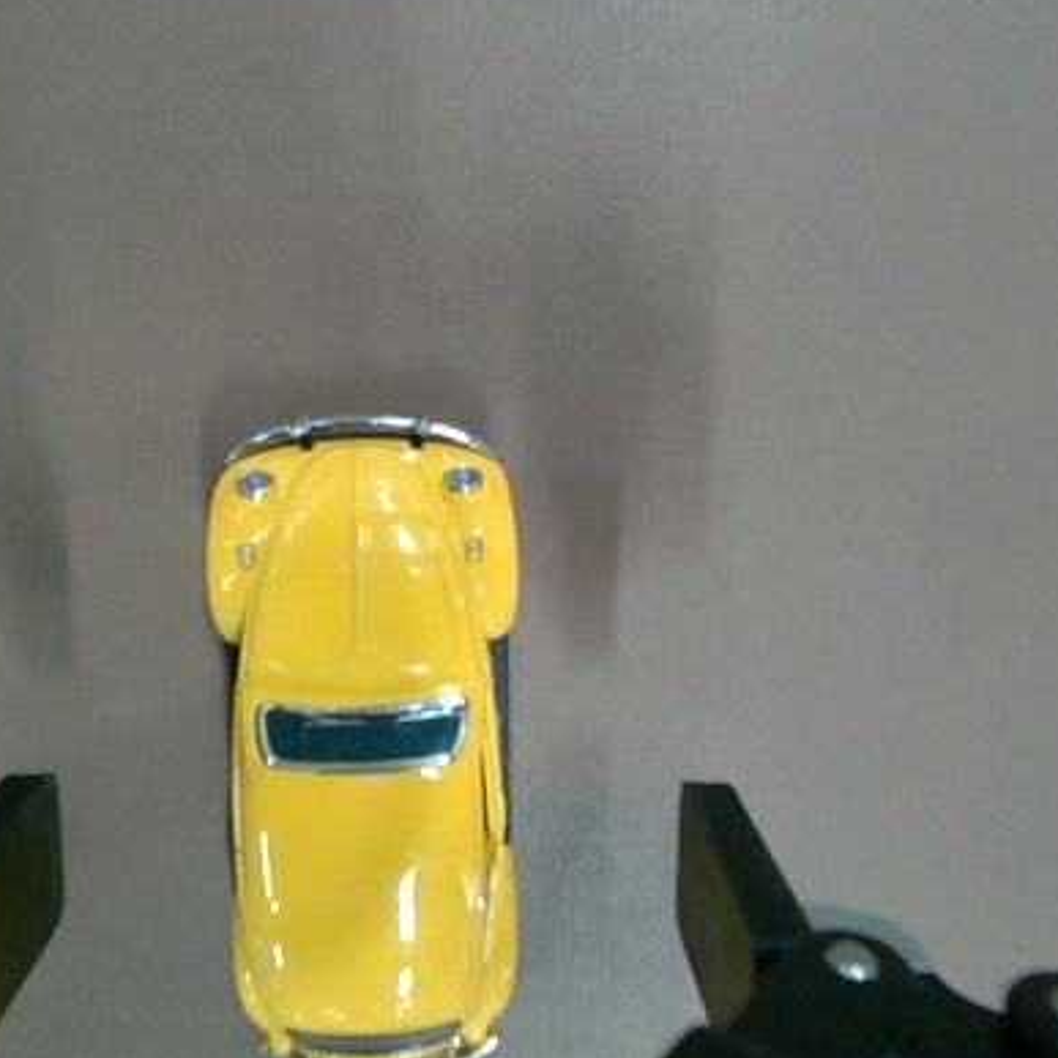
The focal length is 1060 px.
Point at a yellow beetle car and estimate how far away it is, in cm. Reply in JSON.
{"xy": [362, 531], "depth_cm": 14.7}
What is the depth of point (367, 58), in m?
0.165
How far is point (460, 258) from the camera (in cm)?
17.1
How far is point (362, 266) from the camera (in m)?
0.170
